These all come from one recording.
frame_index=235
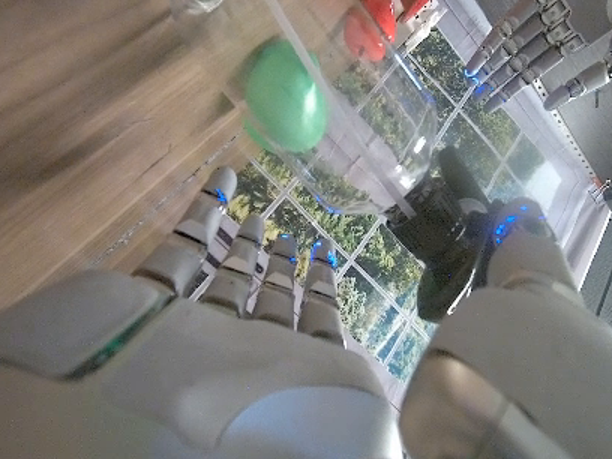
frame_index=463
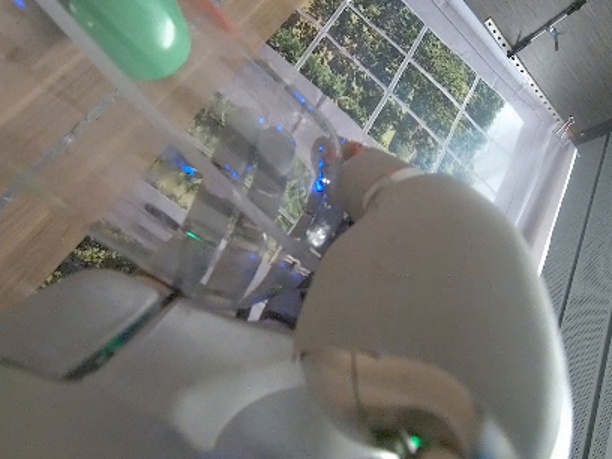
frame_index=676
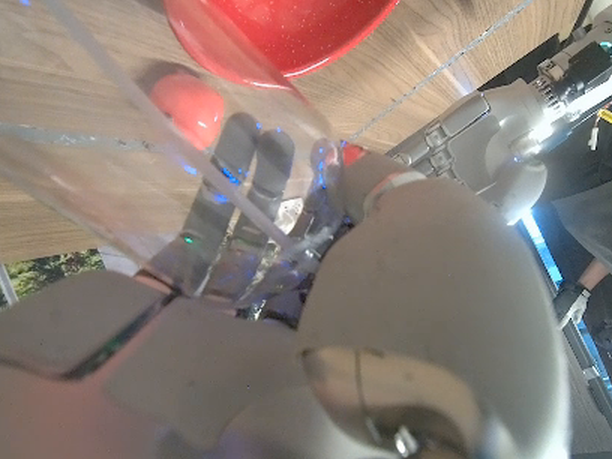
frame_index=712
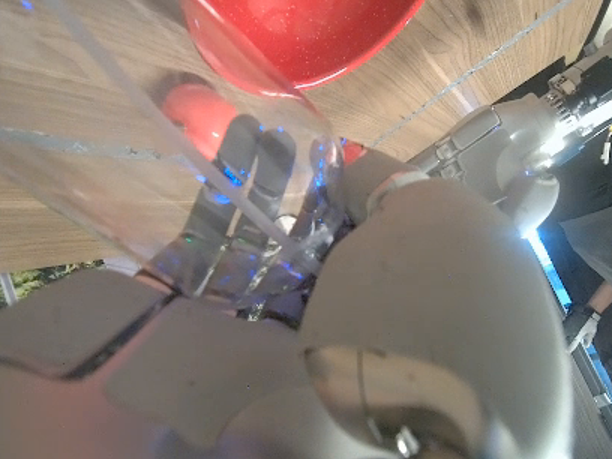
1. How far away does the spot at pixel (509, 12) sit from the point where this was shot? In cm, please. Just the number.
40.4
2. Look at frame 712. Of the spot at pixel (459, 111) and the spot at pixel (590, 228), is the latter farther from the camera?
yes
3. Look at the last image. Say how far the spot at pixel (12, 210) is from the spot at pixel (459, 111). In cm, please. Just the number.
69.3
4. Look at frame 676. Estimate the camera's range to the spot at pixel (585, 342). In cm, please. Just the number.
155.5
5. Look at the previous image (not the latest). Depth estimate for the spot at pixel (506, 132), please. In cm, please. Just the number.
32.6
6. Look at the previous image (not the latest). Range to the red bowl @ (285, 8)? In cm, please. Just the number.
25.8
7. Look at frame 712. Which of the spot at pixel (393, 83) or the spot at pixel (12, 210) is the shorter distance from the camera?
spot at pixel (12, 210)
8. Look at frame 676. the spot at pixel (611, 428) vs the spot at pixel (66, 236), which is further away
spot at pixel (611, 428)
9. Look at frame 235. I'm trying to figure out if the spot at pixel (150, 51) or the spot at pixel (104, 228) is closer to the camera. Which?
spot at pixel (150, 51)
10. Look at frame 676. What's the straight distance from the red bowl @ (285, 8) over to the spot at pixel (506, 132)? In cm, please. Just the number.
23.4
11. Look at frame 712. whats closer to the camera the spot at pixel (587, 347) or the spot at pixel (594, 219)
spot at pixel (594, 219)
